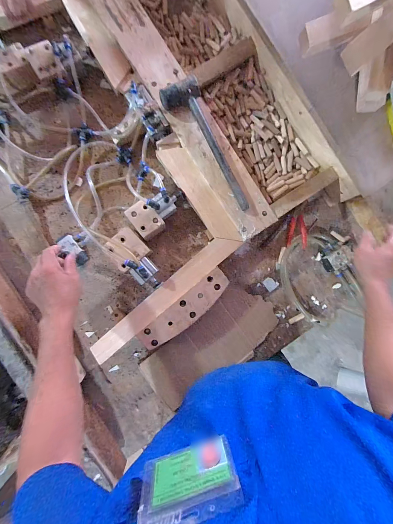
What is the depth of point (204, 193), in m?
0.590
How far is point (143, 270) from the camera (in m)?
0.539
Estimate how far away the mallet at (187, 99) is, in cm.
57.1
